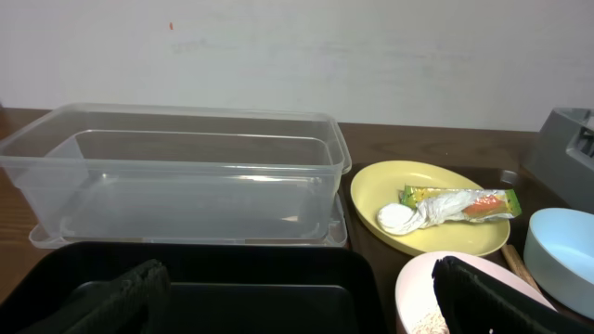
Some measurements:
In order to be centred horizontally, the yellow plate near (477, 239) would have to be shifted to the left.
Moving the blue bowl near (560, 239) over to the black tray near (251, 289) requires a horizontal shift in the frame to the left.
